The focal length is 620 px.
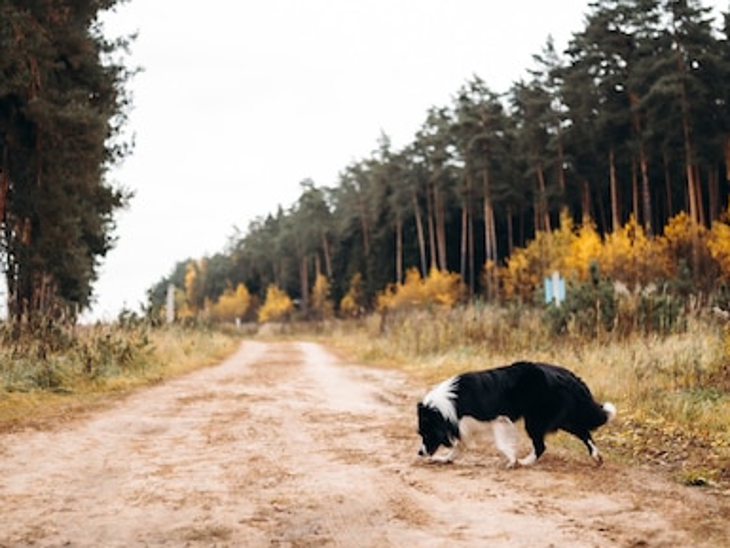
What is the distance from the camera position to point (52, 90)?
58.8ft

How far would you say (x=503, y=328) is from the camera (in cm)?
1575

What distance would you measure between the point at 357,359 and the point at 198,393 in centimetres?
1014

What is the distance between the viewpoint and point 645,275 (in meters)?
28.5

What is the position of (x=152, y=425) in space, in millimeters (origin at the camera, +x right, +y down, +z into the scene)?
(-2756, 1964, 8127)

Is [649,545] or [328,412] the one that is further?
[328,412]

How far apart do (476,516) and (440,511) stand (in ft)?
0.88

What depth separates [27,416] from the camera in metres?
8.45

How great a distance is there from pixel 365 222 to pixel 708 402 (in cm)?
6873

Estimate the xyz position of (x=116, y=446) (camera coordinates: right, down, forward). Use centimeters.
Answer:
(-268, 185, 675)

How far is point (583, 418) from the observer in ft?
19.7

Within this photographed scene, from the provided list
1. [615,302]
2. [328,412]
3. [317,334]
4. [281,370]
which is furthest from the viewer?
[317,334]

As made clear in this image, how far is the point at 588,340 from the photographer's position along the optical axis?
12714 mm

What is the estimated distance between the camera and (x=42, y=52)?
53.9 feet

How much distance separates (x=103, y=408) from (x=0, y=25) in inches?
334

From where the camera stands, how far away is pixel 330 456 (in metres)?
6.27

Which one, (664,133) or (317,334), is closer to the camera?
(664,133)

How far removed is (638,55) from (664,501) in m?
44.0

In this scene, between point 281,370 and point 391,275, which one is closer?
point 281,370

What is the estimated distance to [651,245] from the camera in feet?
112

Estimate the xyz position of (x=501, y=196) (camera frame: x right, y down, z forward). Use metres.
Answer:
(11.72, -6.69, 53.25)

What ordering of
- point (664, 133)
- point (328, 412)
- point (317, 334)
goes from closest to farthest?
point (328, 412) < point (664, 133) < point (317, 334)

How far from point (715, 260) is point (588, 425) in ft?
101
